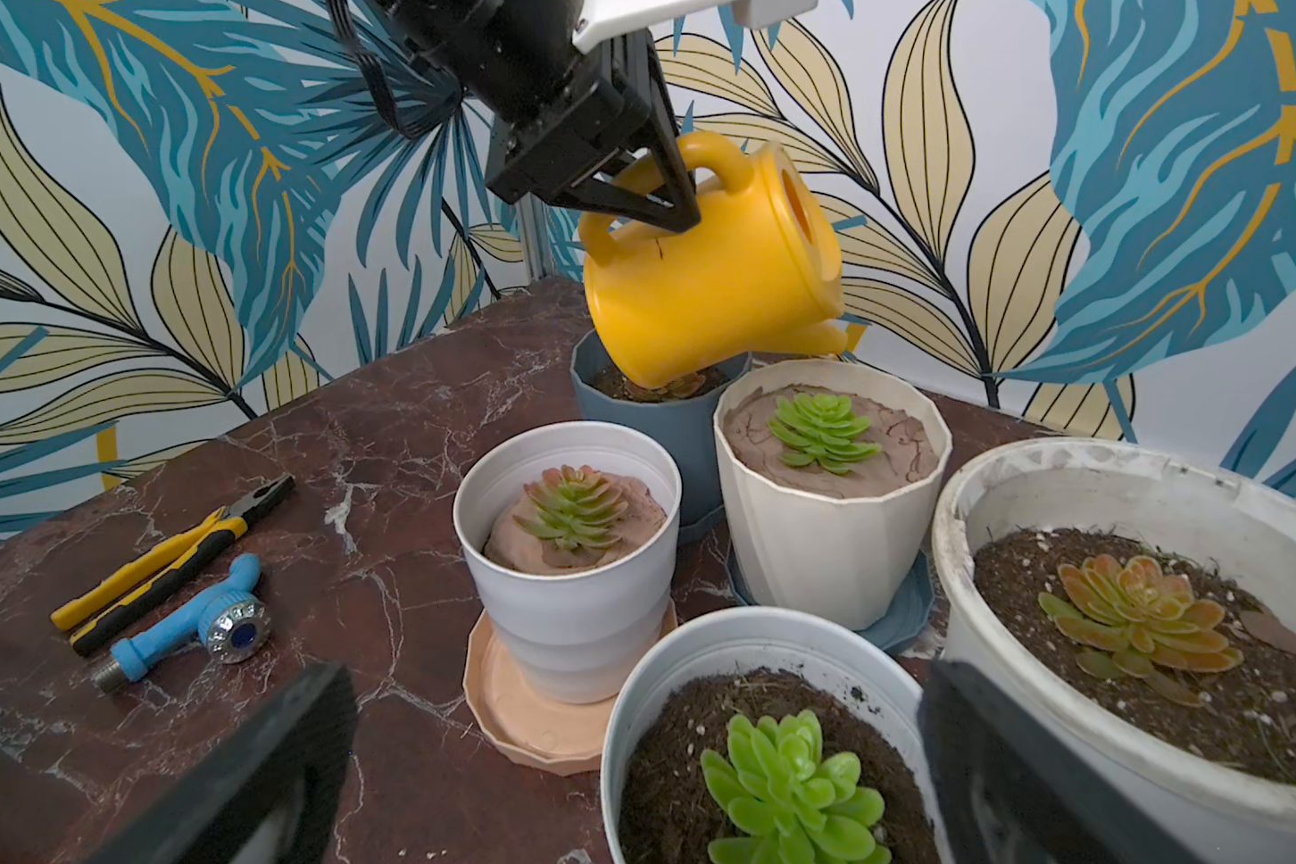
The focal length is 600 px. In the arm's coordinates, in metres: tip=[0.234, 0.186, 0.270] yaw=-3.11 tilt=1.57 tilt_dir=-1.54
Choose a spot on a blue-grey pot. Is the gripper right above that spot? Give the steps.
Blue-grey pot: pixel (626, 415)
Where the gripper would land: below the picture
Error right in the picture ~ -0.017 m
Error up in the picture ~ 0.282 m
Picture right, in the arm's axes = (cos(yaw), sin(yaw)) = (cos(-3.11), sin(-3.11)) = (-1.000, -0.032)
Picture up, in the arm's axes = (-sin(yaw), cos(yaw)) = (0.032, -1.000)
Move = error right * picture right + error up * picture up = -0.017 * (-1.000, -0.032) + 0.282 * (0.032, -1.000) = (0.026, -0.281) m
New position = tip + move = (0.234, 0.186) + (0.026, -0.281) = (0.260, -0.095) m
Distance to move = sqrt(0.026**2 + (-0.281)**2) = 0.282 m
Lined up (within 0.02 m)? 0.282 >= 0.02, so no
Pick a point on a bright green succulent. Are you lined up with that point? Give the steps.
Bright green succulent: pixel (793, 797)
Where the gripper would land: below the picture
Error right in the picture ~ 0.043 m
Error up in the picture ~ 0.058 m
Picture right, in the arm's axes = (cos(yaw), sin(yaw)) = (cos(-3.11), sin(-3.11)) = (-1.000, -0.032)
Picture up, in the arm's axes = (-sin(yaw), cos(yaw)) = (0.032, -1.000)
Move = error right * picture right + error up * picture up = 0.043 * (-1.000, -0.032) + 0.058 * (0.032, -1.000) = (-0.041, -0.059) m
New position = tip + move = (0.234, 0.186) + (-0.041, -0.059) = (0.193, 0.127) m
Distance to move = sqrt((-0.041)**2 + (-0.059)**2) = 0.072 m
Lined up (within 0.02 m)? 0.072 >= 0.02, so no
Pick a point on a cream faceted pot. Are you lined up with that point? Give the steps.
Cream faceted pot: pixel (829, 537)
Where the gripper would land: below the picture
Error right in the picture ~ 0.092 m
Error up in the picture ~ 0.185 m
Picture right, in the arm's axes = (cos(yaw), sin(yaw)) = (cos(-3.11), sin(-3.11)) = (-1.000, -0.032)
Picture up, in the arm's axes = (-sin(yaw), cos(yaw)) = (0.032, -1.000)
Move = error right * picture right + error up * picture up = 0.092 * (-1.000, -0.032) + 0.185 * (0.032, -1.000) = (-0.086, -0.188) m
New position = tip + move = (0.234, 0.186) + (-0.086, -0.188) = (0.148, -0.002) m
Distance to move = sqrt((-0.086)**2 + (-0.188)**2) = 0.207 m
Lined up (within 0.02 m)? 0.207 >= 0.02, so no
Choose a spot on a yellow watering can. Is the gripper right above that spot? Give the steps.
Yellow watering can: pixel (710, 286)
Where the gripper would land: below the picture
Error right in the picture ~ 0.035 m
Error up in the picture ~ 0.224 m
Picture right, in the arm's axes = (cos(yaw), sin(yaw)) = (cos(-3.11), sin(-3.11)) = (-1.000, -0.032)
Picture up, in the arm's axes = (-sin(yaw), cos(yaw)) = (0.032, -1.000)
Move = error right * picture right + error up * picture up = 0.035 * (-1.000, -0.032) + 0.224 * (0.032, -1.000) = (-0.028, -0.225) m
New position = tip + move = (0.234, 0.186) + (-0.028, -0.225) = (0.206, -0.039) m
Distance to move = sqrt((-0.028)**2 + (-0.225)**2) = 0.227 m
Lined up (within 0.02 m)? 0.227 >= 0.02, so no
